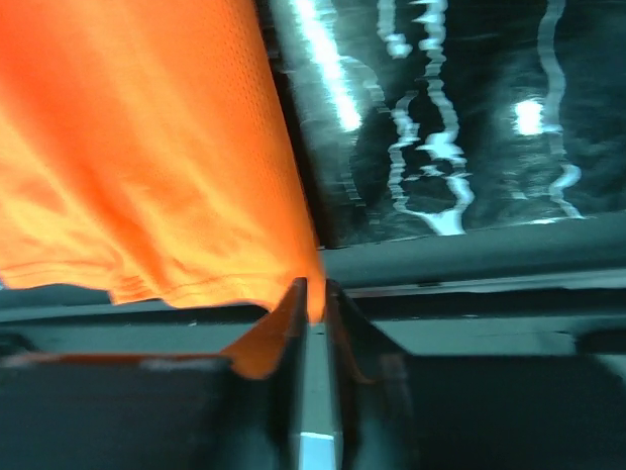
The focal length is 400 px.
The point at (250, 73) is how far from the camera (cm)? Tell me briefly. Depth: 11.7 centimeters.
Tell me the distance from the viewpoint to the point at (600, 233). In cm, please. Tell me briefly. The camera is 12.3 centimeters from the point at (600, 233).
Which is farther out, the point at (9, 377) or the point at (538, 118)? Tell me briefly. The point at (538, 118), it's more distant.
Find the depth of the point at (355, 184). In cm, please. Tell me briefly. The point at (355, 184) sits about 13.7 centimeters away.
which is nearer, the point at (301, 189) or the point at (378, 120)
Tell me briefly. The point at (378, 120), by the look of it.
Tell me the distance between the point at (355, 184) and the point at (538, 118). In cm, please. Tell me briefly. Looks like 5.8 centimeters.
